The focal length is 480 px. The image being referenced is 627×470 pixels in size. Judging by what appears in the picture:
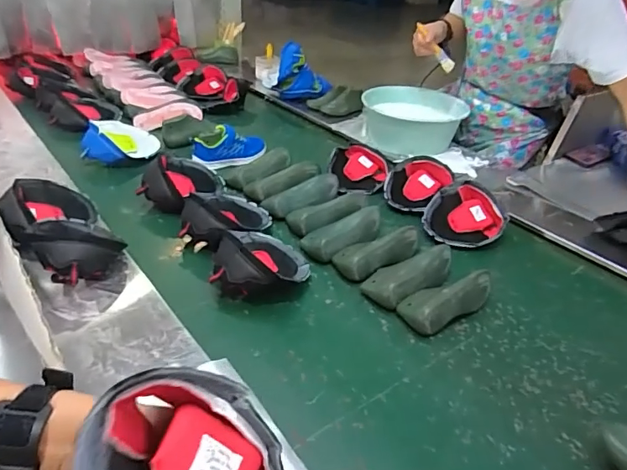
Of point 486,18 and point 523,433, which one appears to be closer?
point 523,433

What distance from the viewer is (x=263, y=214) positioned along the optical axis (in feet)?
3.412

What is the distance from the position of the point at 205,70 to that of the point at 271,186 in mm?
896

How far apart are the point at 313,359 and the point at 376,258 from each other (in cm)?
26.2

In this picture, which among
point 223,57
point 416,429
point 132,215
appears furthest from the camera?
point 223,57

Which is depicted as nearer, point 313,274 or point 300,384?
point 300,384

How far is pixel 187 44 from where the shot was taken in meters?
2.147

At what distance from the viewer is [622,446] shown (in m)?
0.587

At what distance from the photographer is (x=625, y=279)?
96.4cm

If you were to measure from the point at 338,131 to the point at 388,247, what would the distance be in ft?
2.423

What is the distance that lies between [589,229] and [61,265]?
3.531 ft

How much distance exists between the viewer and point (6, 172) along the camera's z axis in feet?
3.663

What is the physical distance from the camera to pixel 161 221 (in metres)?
1.038

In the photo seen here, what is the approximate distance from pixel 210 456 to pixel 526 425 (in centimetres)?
52.9

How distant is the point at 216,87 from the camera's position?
70.14 inches

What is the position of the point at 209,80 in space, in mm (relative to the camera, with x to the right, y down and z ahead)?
(-392, -584, 1796)

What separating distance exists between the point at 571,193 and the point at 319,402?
1000 mm

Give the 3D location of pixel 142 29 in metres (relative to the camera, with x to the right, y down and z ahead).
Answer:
(-0.739, -0.886, 2.057)

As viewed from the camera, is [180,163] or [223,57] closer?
[180,163]

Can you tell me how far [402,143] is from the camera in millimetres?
1422

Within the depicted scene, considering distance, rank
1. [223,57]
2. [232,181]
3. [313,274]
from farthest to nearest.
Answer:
[223,57] → [232,181] → [313,274]

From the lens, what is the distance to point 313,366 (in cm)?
71.4

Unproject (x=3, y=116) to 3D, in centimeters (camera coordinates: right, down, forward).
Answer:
(-91.5, -35.1, 141.3)
